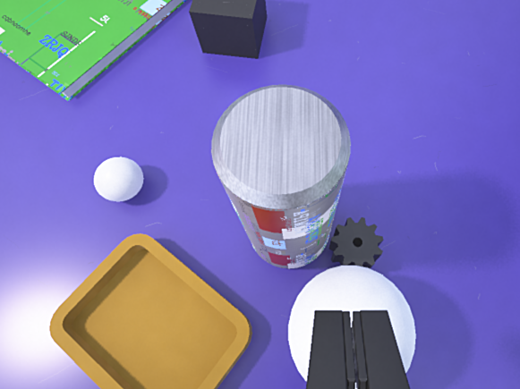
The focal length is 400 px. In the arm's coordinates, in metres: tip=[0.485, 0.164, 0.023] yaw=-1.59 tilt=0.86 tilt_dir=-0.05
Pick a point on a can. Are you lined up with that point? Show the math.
Can: at (283, 169)
Spot straight below the gripper: (336, 326)
Error right in the picture ≈ -0.024 m
Error up in the picture ≈ 0.050 m
Picture right, in the arm's axes = (cos(yaw), sin(yaw)) = (cos(-1.59), sin(-1.59)) = (-0.019, -1.000)
Picture up, in the arm's axes = (-sin(yaw), cos(yaw)) = (1.000, -0.019)
Move = error right × picture right + error up × picture up = -0.024 × (-0.019, -1.000) + 0.050 × (1.000, -0.019) = (0.050, 0.023) m
Goal = tip + move = (0.485, 0.164) + (0.050, 0.023) = (0.535, 0.187) m
Distance to move = √(0.050² + 0.023²) = 0.055 m
Lined up (within 0.02 m)? 0.055 ≥ 0.02, so no
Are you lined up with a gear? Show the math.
Gear: at (359, 239)
Spot straight below the gripper: (336, 326)
Error right in the picture ≈ 0.018 m
Error up in the picture ≈ 0.051 m
Picture right, in the arm's axes = (cos(yaw), sin(yaw)) = (cos(-1.59), sin(-1.59)) = (-0.019, -1.000)
Picture up, in the arm's axes = (-sin(yaw), cos(yaw)) = (1.000, -0.019)
Move = error right × picture right + error up × picture up = 0.018 × (-0.019, -1.000) + 0.051 × (1.000, -0.019) = (0.051, -0.019) m
Goal = tip + move = (0.485, 0.164) + (0.051, -0.019) = (0.536, 0.145) m
Distance to move = √(0.051² + (-0.019)²) = 0.054 m
Lined up (within 0.02 m)? 0.054 ≥ 0.02, so no
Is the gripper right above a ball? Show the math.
Ball: at (350, 296)
Spot straight below the gripper: (336, 326)
Error right in the picture ≈ 0.007 m
Error up in the picture ≈ 0.013 m
Picture right, in the arm's axes = (cos(yaw), sin(yaw)) = (cos(-1.59), sin(-1.59)) = (-0.019, -1.000)
Picture up, in the arm's axes = (-sin(yaw), cos(yaw)) = (1.000, -0.019)
Move = error right × picture right + error up × picture up = 0.007 × (-0.019, -1.000) + 0.013 × (1.000, -0.019) = (0.013, -0.007) m
Goal = tip + move = (0.485, 0.164) + (0.013, -0.007) = (0.498, 0.157) m
Distance to move = √(0.013² + (-0.007)²) = 0.015 m
Lined up (within 0.02 m)? 0.015 < 0.02, so yes
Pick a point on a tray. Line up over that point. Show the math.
Tray: at (149, 323)
Spot straight below the gripper: (336, 326)
Error right in the picture ≈ -0.106 m
Error up in the picture ≈ 0.003 m
Picture right, in the arm's axes = (cos(yaw), sin(yaw)) = (cos(-1.59), sin(-1.59)) = (-0.019, -1.000)
Picture up, in the arm's axes = (-sin(yaw), cos(yaw)) = (1.000, -0.019)
Move = error right × picture right + error up × picture up = -0.106 × (-0.019, -1.000) + 0.003 × (1.000, -0.019) = (0.005, 0.106) m
Goal = tip + move = (0.485, 0.164) + (0.005, 0.106) = (0.490, 0.270) m
Distance to move = √(0.005² + 0.106²) = 0.106 m
Lined up before moving (within 0.02 m)? 0.106 ≥ 0.02, so no
